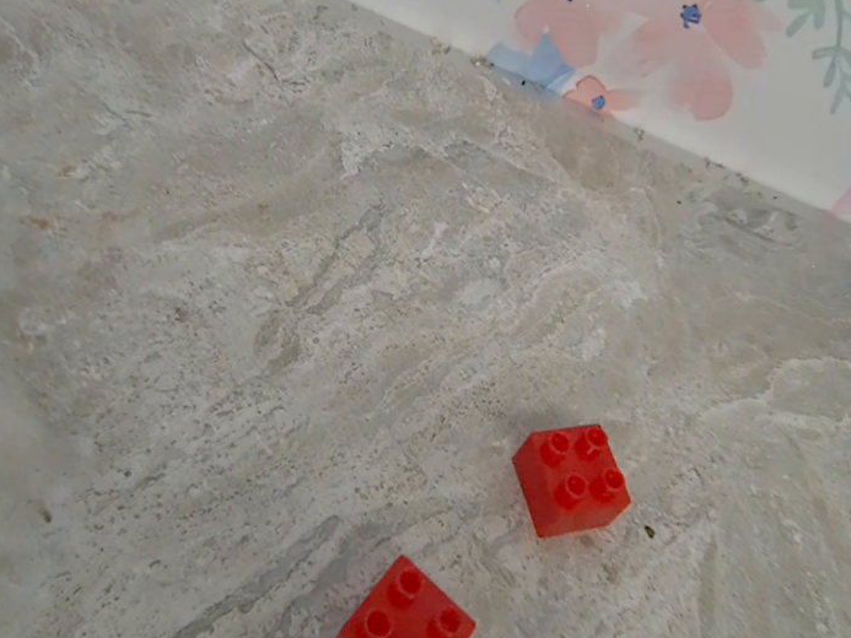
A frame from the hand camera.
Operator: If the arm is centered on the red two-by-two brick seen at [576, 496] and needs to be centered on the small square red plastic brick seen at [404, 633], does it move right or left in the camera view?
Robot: Left
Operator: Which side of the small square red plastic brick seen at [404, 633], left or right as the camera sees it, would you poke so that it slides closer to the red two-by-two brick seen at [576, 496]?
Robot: Left
